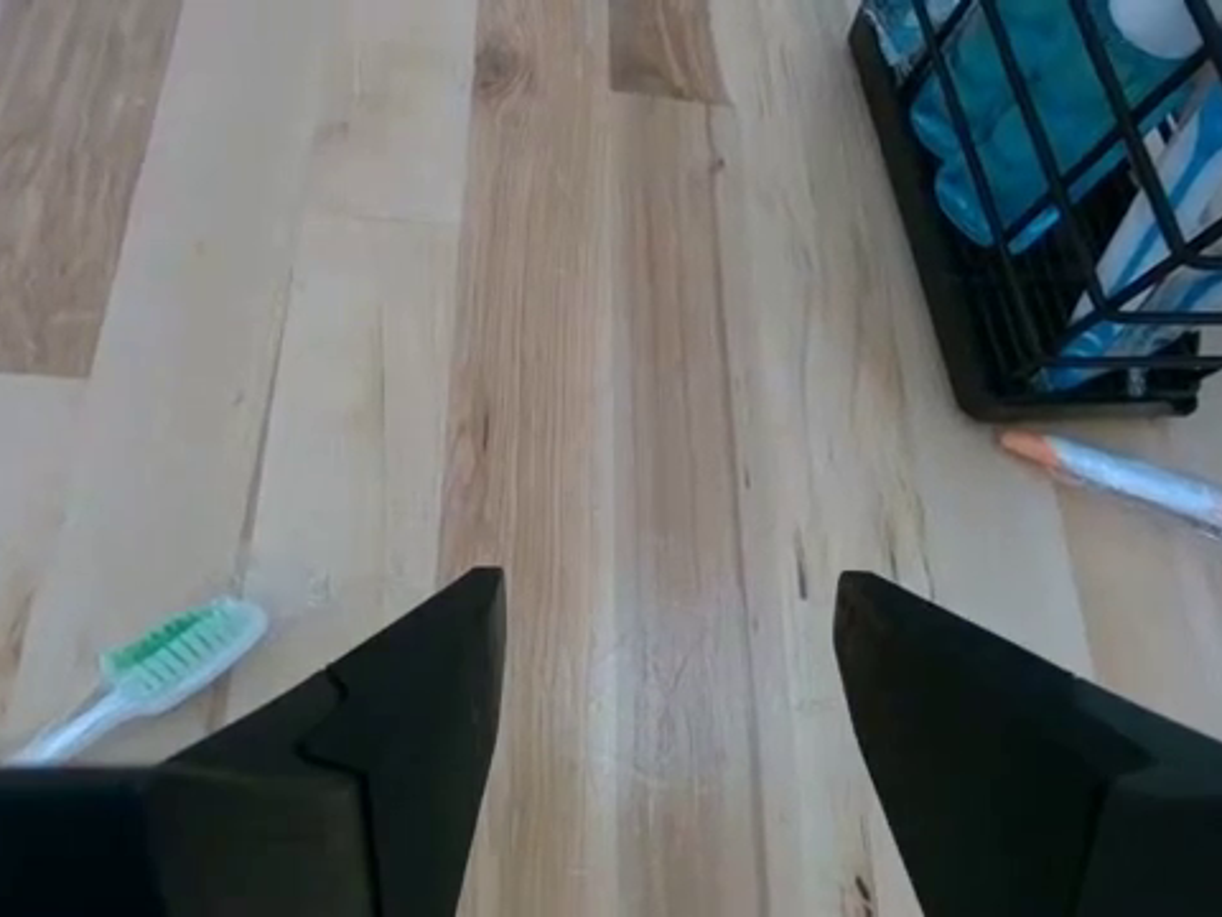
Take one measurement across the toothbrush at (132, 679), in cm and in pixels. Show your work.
Real size ≈ 1.6 cm
Endpoints: (117, 650), (151, 715)
Apparent size = √((151 - 117)² + (715 - 650)²) = 73 px
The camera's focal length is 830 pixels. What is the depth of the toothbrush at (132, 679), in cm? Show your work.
Distance from the camera = focal length · real size / apparent size = 830 · 1.6 / 73 = 18.2 cm
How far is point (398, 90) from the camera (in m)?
0.249
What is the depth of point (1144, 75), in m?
0.185
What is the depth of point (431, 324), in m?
0.223
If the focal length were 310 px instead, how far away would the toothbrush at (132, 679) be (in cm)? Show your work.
Distance from the camera = focal length · real size / apparent size = 310 · 1.6 / 73 = 6.8 cm
